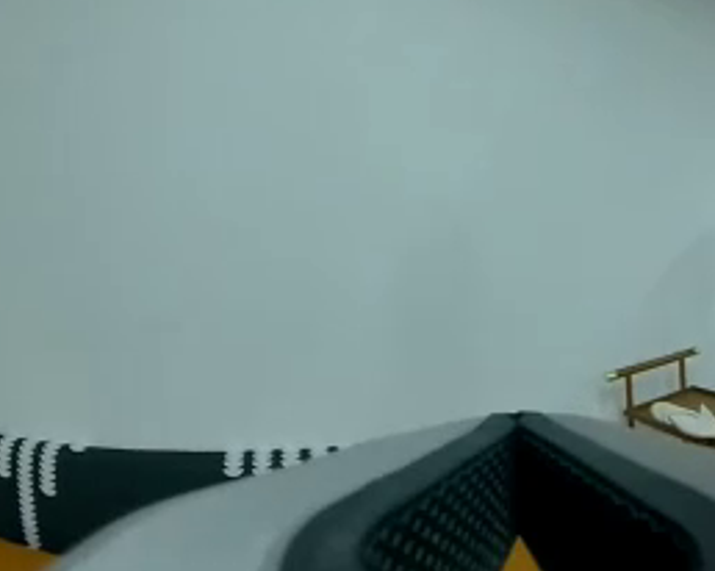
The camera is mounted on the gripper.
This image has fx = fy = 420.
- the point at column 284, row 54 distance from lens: 1.017 metres.
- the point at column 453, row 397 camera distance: 1.092 metres.
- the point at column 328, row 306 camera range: 1.053 metres.
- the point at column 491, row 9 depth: 1.062 metres.
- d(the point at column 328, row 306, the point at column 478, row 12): 0.954 metres.
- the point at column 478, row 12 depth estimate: 1.059 metres.
